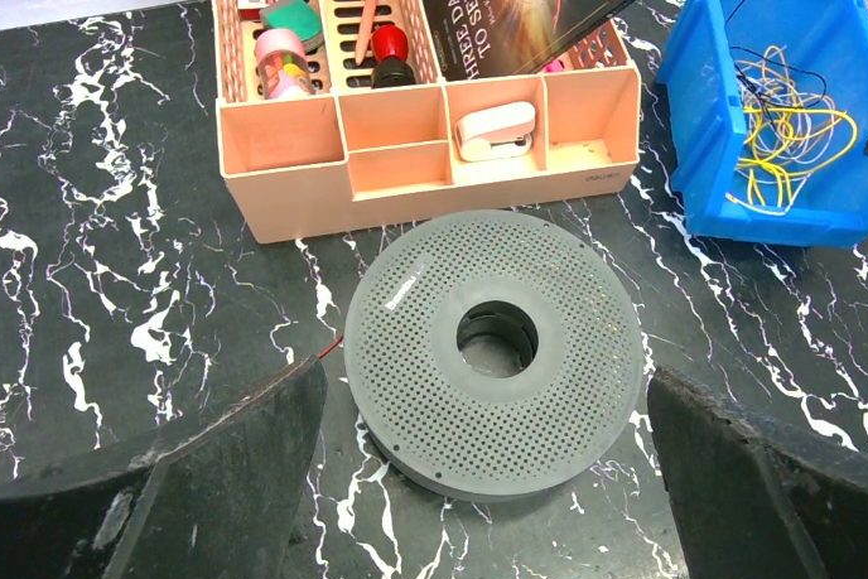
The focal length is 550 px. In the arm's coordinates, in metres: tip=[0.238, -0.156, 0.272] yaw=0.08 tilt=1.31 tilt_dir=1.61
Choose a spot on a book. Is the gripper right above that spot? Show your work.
Book: pixel (498, 38)
Spot straight below the gripper: (443, 473)
Error right in the image ≈ 0.032 m
Error up in the image ≈ 0.339 m
Image right, in the arm's axes = (cos(yaw), sin(yaw)) = (cos(0.08), sin(0.08)) = (0.997, 0.080)
Image up, in the arm's axes = (-sin(yaw), cos(yaw)) = (-0.080, 0.997)
Move = error right * image right + error up * image up = 0.032 * (0.997, 0.080) + 0.339 * (-0.080, 0.997) = (0.005, 0.341) m
Target = tip + move = (0.238, -0.156) + (0.005, 0.341) = (0.243, 0.185) m
Length of the move = sqrt(0.005^2 + 0.341^2) = 0.341 m
Lined up (within 0.02 m)? 0.341 >= 0.02, so no
